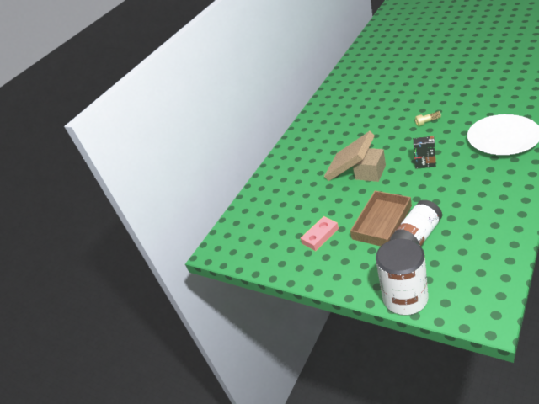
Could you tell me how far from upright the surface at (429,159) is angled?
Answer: Around 0°.
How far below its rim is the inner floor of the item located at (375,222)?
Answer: Around 21 millimetres.
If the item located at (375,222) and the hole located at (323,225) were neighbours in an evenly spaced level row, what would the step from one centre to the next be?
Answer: Around 113 millimetres.
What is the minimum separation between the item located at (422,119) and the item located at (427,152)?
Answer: Around 125 millimetres.
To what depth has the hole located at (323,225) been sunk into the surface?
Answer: Around 9 millimetres.
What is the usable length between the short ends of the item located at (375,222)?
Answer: Around 114 millimetres.
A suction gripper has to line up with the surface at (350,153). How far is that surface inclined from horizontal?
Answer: Around 38°.
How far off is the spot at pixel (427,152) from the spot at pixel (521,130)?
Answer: Around 215 millimetres.
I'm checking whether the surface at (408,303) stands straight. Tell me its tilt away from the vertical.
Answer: Around 0°.
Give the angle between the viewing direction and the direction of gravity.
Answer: Around 51°.
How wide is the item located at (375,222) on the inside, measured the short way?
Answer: Around 70 millimetres.
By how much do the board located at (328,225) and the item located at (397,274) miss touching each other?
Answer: Around 165 millimetres.
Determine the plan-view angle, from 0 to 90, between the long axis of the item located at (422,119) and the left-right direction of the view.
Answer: Around 10°.
